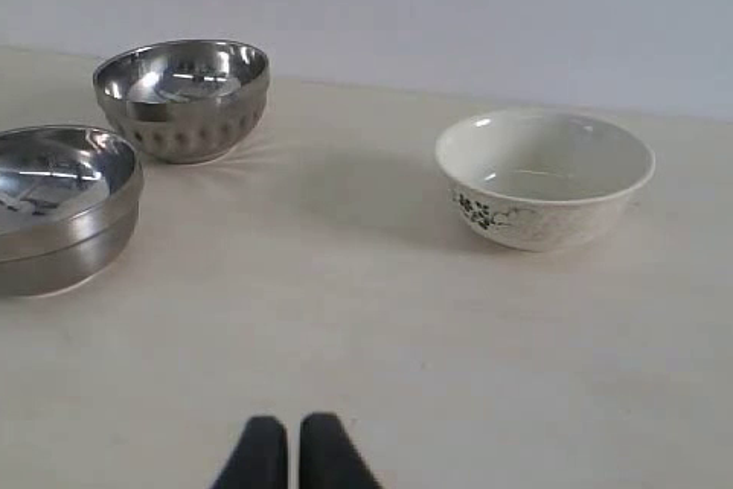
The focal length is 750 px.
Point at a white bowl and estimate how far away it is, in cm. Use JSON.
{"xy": [546, 180], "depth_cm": 51.3}
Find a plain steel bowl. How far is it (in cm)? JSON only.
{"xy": [23, 210], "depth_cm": 48.0}
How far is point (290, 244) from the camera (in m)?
0.490
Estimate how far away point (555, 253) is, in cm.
46.6
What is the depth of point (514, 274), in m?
0.449
